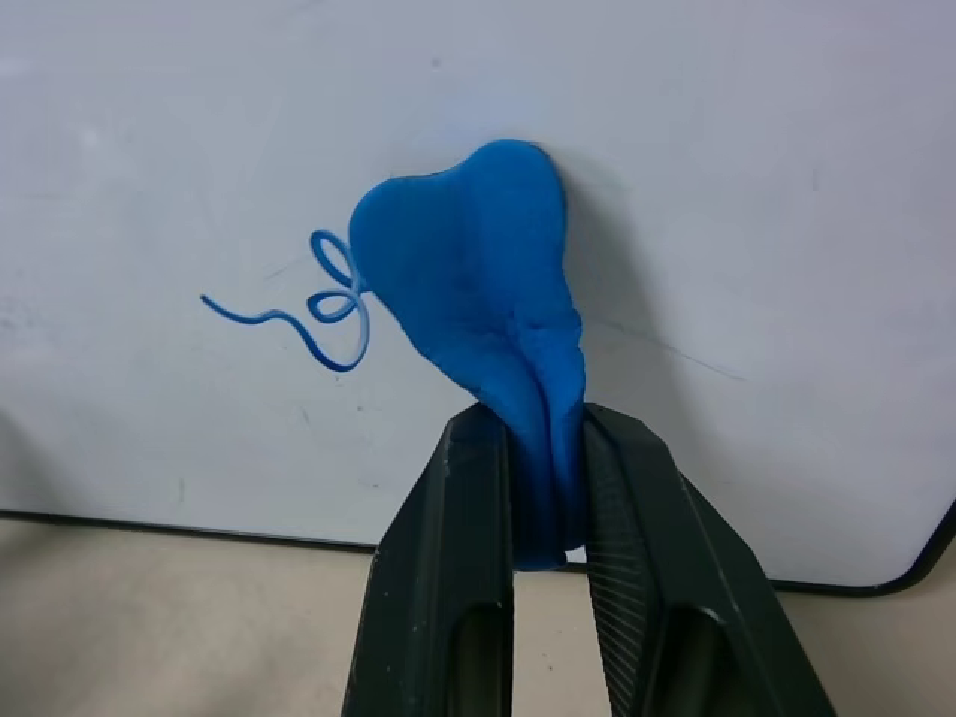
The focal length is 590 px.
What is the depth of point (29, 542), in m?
0.199
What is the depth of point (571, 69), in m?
0.092
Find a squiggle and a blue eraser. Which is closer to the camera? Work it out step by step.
Squiggle: at (317, 312), depth: about 12.6 cm
Blue eraser: at (456, 247), depth: about 9.2 cm
Comparison: 9.2 < 12.6
Closer to the camera: blue eraser
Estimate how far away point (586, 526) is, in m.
0.087
